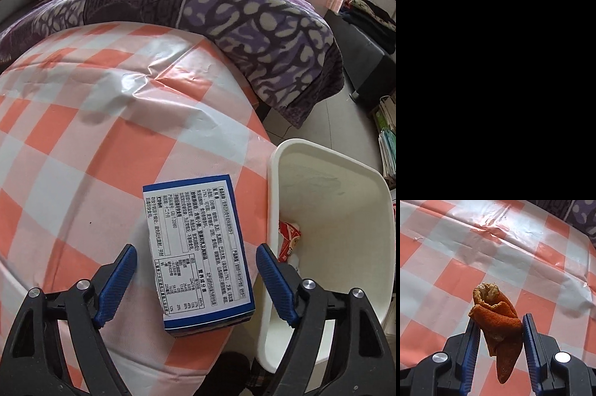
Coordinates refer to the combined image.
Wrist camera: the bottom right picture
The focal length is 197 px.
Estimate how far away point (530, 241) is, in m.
0.340
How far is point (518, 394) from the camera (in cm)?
19.7
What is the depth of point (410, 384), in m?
0.061
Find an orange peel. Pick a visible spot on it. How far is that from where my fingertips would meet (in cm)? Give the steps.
Where the fingertips would meet: pixel (501, 323), depth ≈ 13.1 cm
Orange peel: pixel (497, 326), depth ≈ 10.0 cm
Ahead = object depth - fingertip depth = 10.0 - 13.1 = -3.1 cm
Right of the fingertips ≈ -0.2 cm
Down from the fingertips ≈ -0.7 cm
Total distance = sqrt(ahead^2 + right^2 + down^2) = sqrt((-3.1)^2 + (-0.2)^2 + (-0.7)^2) = 3.2 cm
